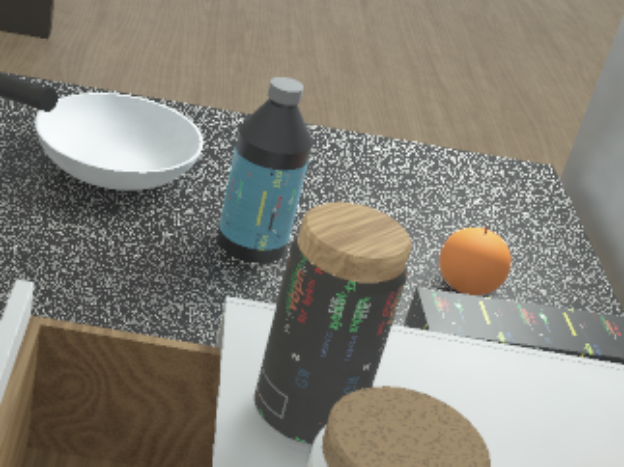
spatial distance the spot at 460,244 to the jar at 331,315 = 19.9 inches
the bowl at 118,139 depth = 46.7 inches
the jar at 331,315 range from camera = 22.4 inches
